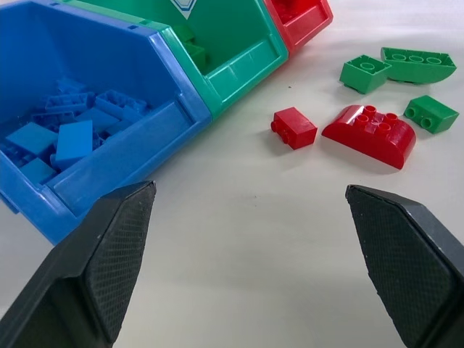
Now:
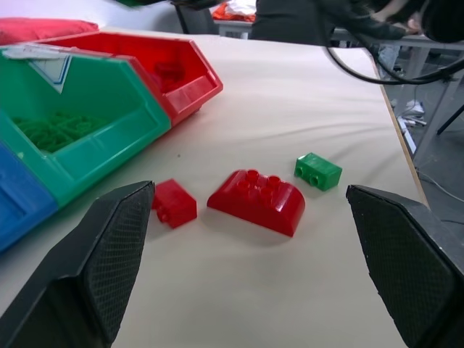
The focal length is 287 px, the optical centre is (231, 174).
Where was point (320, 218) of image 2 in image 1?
[429, 157]
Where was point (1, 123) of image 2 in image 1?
[175, 49]
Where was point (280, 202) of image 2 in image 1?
[395, 138]
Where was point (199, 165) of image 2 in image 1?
[311, 97]
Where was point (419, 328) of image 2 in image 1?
on the gripper
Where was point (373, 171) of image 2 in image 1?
out of view
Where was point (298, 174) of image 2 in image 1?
[409, 114]
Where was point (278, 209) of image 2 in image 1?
[394, 144]
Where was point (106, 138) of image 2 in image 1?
[240, 66]
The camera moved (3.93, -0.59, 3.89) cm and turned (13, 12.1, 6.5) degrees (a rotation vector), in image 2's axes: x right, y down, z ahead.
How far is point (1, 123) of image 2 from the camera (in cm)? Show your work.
Same point in image 1: (175, 49)
Lens distortion: small
Corrected for the turn = (175, 49) rotated by (-13, -12.1, -6.5) degrees = (104, 125)
Shift in x = 104 - 1 = 103 px
Pixels from centre = 104 - 231 = -127 px
Depth = (focal length × move right - pixels from centre × move ahead) / shift = (287 × 3.93 - (-127) × 3.89) / 103 = (1127.91 - (-494.03)) / 103 = 1621.94 / 103 = 15.7 cm
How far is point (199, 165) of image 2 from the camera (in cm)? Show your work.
Same point in image 1: (311, 97)
Lens distortion: small
Corrected for the turn = (311, 97) rotated by (-13, -12.1, -6.5) degrees = (242, 161)
Shift in x = 242 - 199 = 43 px
Pixels from centre = 242 - 231 = 11 px
Depth = (focal length × move right - pixels from centre × move ahead) / shift = (287 × 3.93 - 11 × 3.89) / 43 = (1127.91 - 42.79) / 43 = 1085.12 / 43 = 25.2 cm
